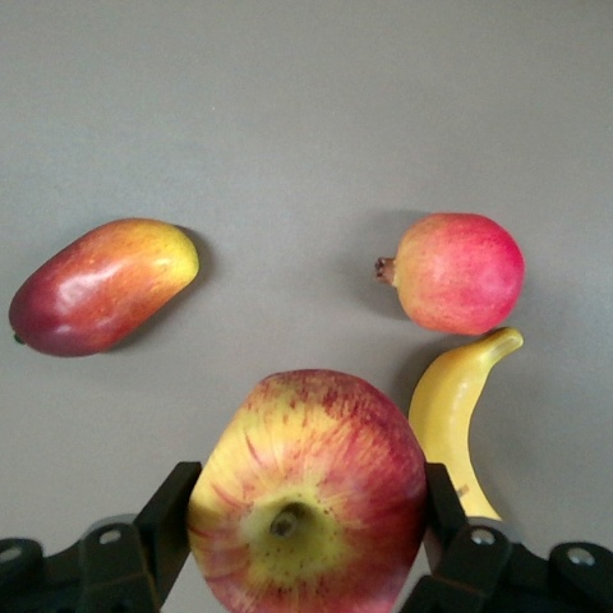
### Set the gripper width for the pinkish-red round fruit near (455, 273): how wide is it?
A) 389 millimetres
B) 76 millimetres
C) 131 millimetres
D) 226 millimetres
B

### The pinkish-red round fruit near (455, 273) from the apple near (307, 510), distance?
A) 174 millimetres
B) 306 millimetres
A

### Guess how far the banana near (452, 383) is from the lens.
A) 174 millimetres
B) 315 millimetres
B

